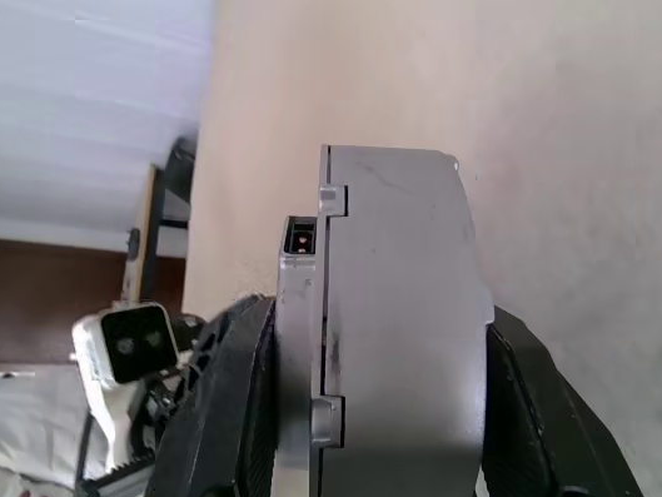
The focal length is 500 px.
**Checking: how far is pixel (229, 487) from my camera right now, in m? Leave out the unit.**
0.059

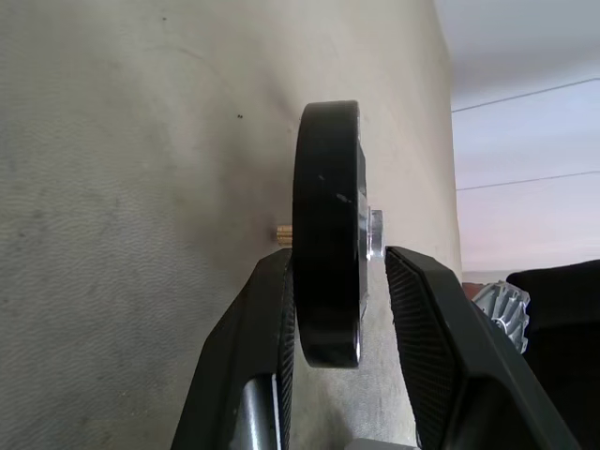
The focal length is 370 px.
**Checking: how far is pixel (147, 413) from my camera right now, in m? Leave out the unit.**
0.076

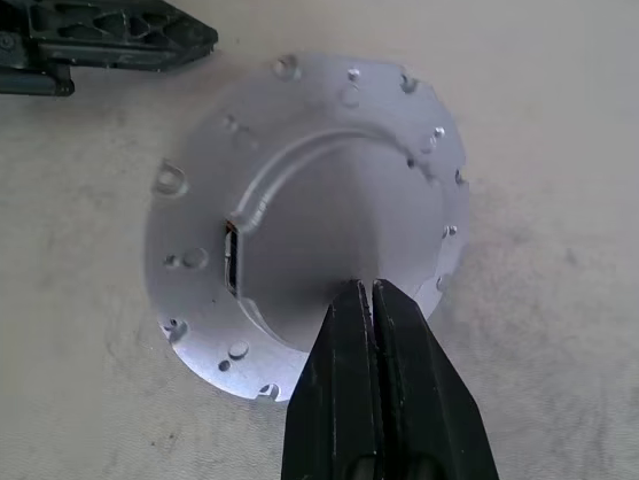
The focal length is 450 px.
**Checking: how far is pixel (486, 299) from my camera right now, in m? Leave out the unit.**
0.170

